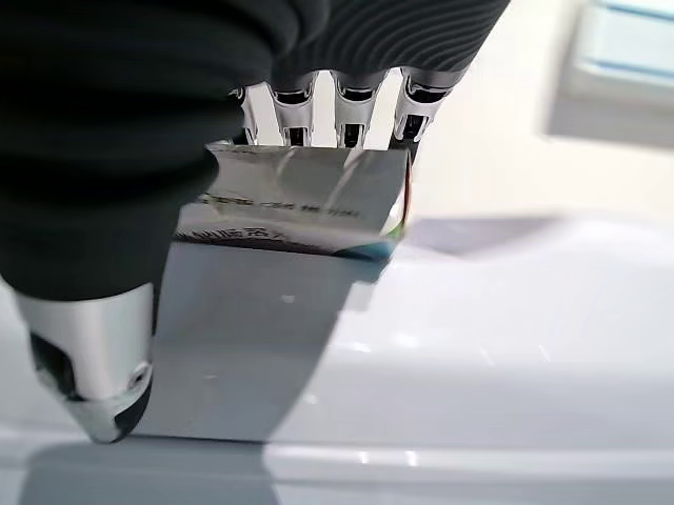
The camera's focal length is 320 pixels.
### the depth at the surface at (668,450) in cm? A rough figure will do. Reply in plain English.
Somewhere near 11 cm.

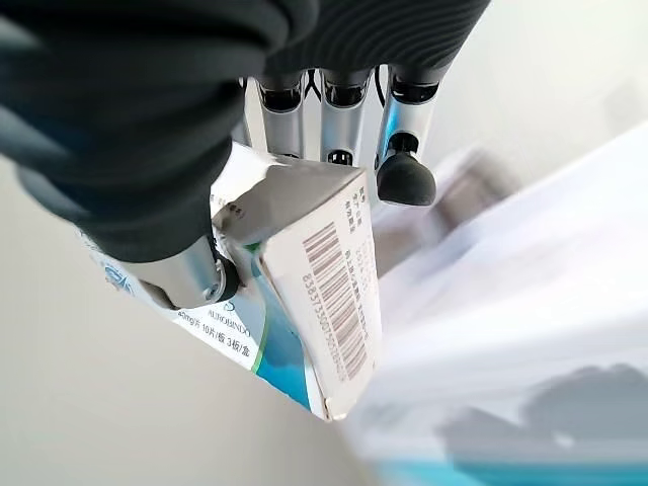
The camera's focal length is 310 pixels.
### the depth at the surface at (523,466) in cm? A rough figure will do. Reply in plain English.
Somewhere near 31 cm.

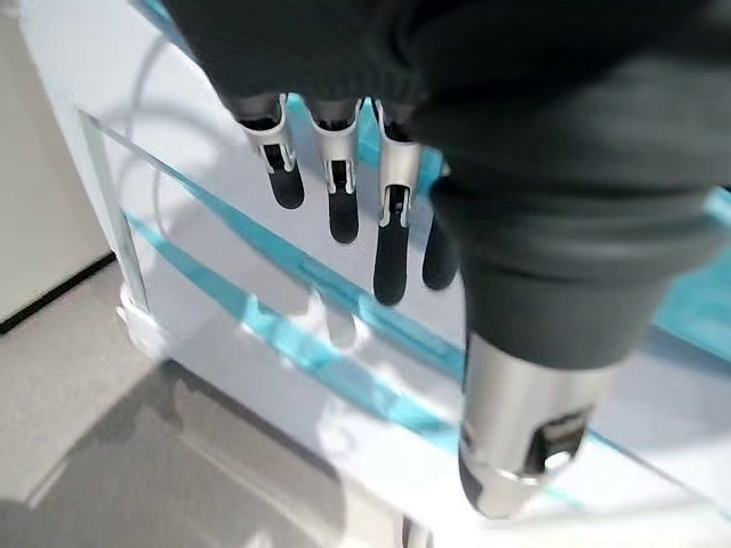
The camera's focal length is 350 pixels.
### the depth at the blue strip at pixel (290,336) in cm? A rough figure will do. Reply in plain English.
Somewhere near 32 cm.

